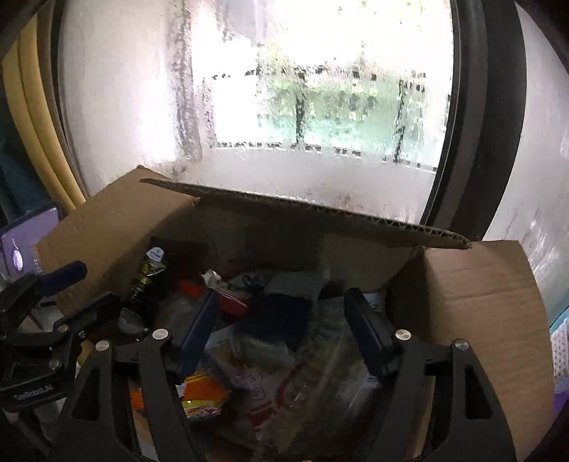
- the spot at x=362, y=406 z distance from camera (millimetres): 124
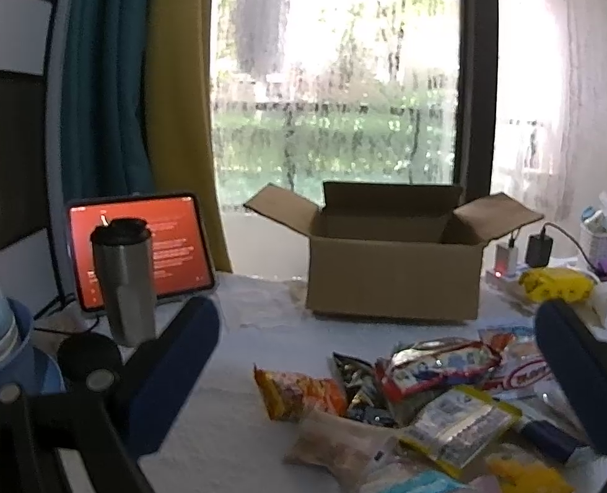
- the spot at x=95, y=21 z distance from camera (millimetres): 494
